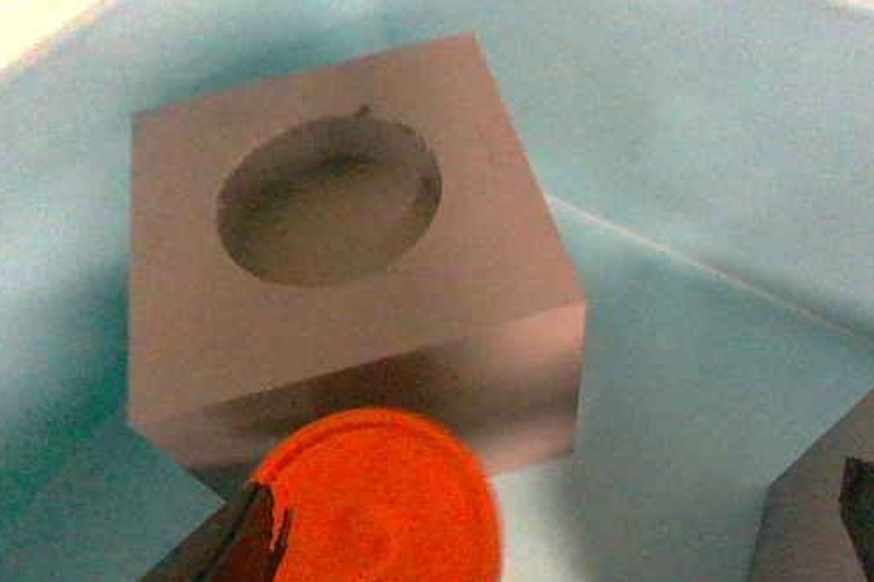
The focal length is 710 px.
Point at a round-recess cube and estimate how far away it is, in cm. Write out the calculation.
Pixel: (349, 269)
Edge pixels: (132, 280), (562, 248)
Apparent size = √((562 − 132)² + (280 − 248)²) = 431 px
Actual size ≈ 9.2 cm
Distance = focal length × actual size / apparent size = 710 × 9.2 / 431 = 15.2 cm
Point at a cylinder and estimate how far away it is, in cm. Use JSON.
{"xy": [375, 543], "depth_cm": 11.7}
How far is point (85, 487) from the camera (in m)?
0.21
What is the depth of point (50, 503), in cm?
21.1
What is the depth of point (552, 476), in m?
0.21
